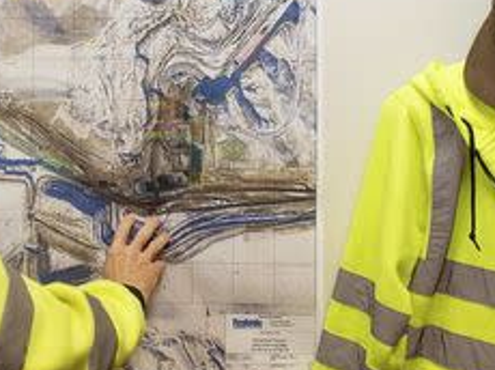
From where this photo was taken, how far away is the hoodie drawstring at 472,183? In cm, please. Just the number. 160.2
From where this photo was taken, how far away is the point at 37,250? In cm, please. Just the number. 173.5
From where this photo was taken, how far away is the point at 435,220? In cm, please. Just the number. 160.4
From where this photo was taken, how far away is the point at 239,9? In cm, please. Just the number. 170.0
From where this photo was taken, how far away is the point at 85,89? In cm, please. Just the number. 171.8
